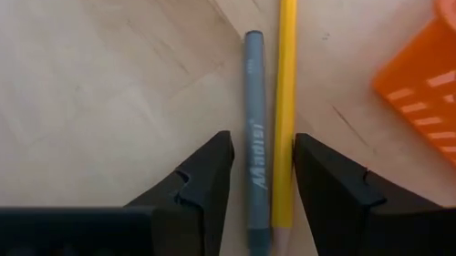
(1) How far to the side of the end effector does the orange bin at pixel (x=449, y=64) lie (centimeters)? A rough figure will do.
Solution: 5 cm right
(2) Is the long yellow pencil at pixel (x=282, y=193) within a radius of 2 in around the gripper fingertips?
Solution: yes
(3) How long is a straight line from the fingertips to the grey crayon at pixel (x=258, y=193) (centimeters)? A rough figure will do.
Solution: 2 cm
